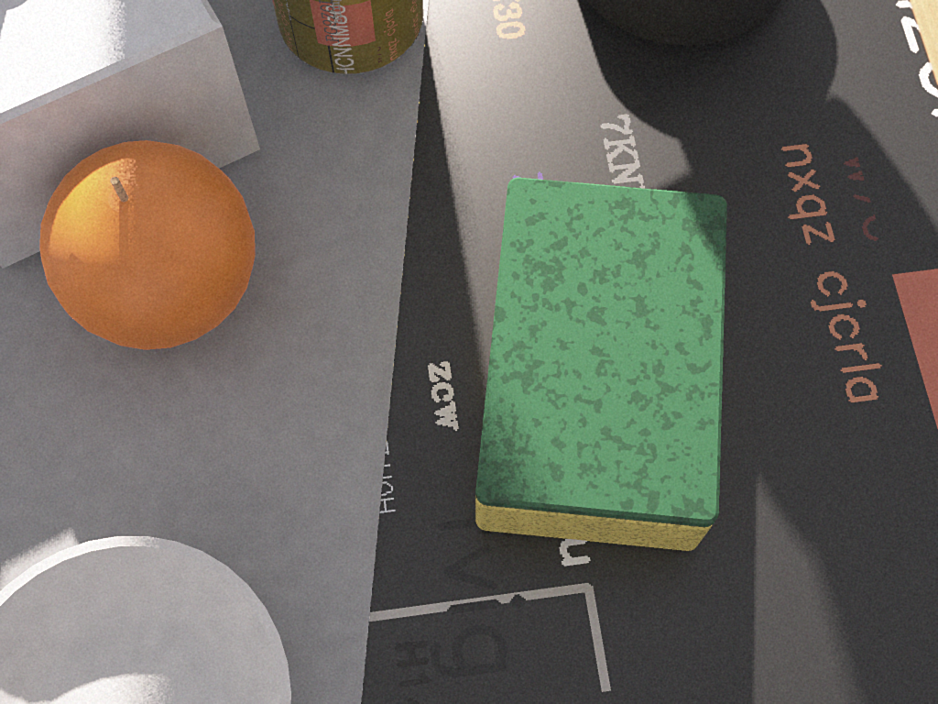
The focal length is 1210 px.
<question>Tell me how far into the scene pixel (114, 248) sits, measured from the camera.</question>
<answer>34.8cm</answer>
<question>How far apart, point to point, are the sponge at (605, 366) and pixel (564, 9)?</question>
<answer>16.0cm</answer>
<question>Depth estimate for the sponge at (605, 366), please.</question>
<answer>35.6cm</answer>
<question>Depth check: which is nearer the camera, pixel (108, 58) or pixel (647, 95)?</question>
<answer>pixel (108, 58)</answer>
